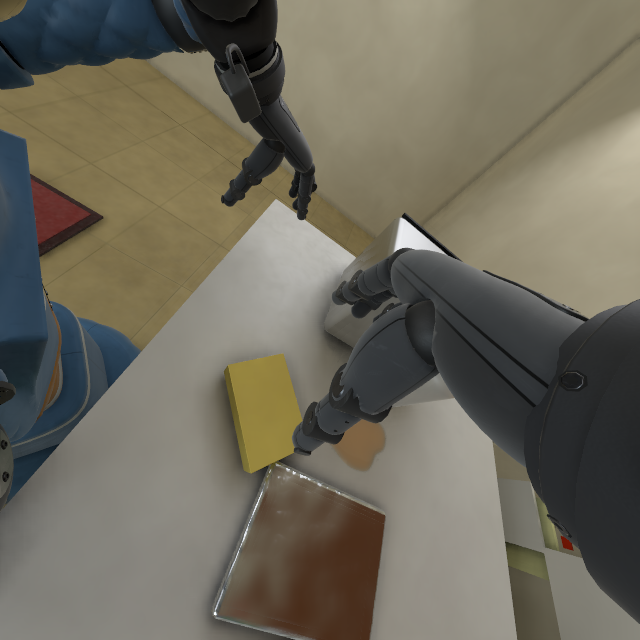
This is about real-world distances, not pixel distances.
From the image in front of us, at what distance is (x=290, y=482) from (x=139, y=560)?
15.7 cm

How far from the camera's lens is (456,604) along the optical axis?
35.6 cm

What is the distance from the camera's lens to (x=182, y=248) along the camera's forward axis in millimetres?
1331

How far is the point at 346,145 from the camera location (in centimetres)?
184.3

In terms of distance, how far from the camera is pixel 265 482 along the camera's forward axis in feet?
0.948

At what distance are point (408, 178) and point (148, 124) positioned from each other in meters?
1.912

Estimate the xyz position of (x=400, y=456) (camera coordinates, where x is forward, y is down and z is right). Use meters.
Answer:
(0.415, 0.243, 0.144)

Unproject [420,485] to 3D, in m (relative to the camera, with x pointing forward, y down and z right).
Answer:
(0.411, 0.292, 0.177)

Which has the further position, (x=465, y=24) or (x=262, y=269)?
(x=465, y=24)

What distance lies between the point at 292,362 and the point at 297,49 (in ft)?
7.091

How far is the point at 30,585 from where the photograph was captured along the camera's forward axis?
19.1cm

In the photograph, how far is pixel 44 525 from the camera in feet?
0.675

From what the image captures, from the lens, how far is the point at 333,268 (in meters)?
0.531

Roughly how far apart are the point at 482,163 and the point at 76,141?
2553 mm

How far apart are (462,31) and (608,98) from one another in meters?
0.813

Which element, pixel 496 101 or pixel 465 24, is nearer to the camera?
pixel 465 24

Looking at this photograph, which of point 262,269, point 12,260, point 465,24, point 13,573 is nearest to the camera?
point 13,573

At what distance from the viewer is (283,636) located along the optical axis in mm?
242

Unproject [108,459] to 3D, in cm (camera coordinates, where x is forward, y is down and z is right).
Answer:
(24.1, 14.4, -21.9)

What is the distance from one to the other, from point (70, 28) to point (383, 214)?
217.6cm

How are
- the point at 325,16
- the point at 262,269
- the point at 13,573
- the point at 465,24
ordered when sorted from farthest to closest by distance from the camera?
the point at 325,16
the point at 465,24
the point at 262,269
the point at 13,573

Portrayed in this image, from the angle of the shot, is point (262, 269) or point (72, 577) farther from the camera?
point (262, 269)

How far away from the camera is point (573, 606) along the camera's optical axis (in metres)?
0.430
